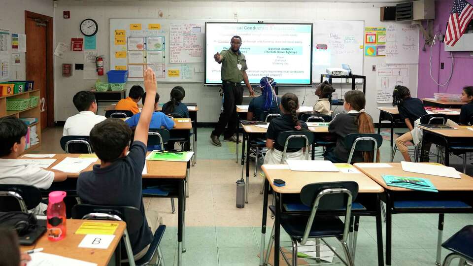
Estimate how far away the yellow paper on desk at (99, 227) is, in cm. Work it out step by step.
Edge pixels: (78, 227), (117, 227)
Physical span ≈ 16.6 cm
Apparent span = 117 - 78 = 39 px
Focal length ≈ 450 px
Depth = focal length · physical span / apparent span = 450 · 16.6 / 39 = 191.5 cm
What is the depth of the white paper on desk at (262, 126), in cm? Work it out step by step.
Edge pixels: (255, 126), (269, 123)
Physical span ≈ 15.8 cm
Apparent span = √((269 - 255)² + (126 - 123)²) = 14 px
Depth = focal length · physical span / apparent span = 450 · 15.8 / 14 = 507.9 cm
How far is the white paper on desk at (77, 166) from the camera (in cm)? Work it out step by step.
Edge pixels: (51, 168), (97, 158)
Physical span ≈ 32.7 cm
Apparent span = √((97 - 51)² + (168 - 158)²) = 47 px
Depth = focal length · physical span / apparent span = 450 · 32.7 / 47 = 313.1 cm
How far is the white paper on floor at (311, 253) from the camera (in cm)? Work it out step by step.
Edge pixels: (297, 247), (334, 253)
Physical span ≈ 28.3 cm
Apparent span = √((334 - 297)² + (253 - 247)²) = 37 px
Depth = focal length · physical span / apparent span = 450 · 28.3 / 37 = 344.2 cm
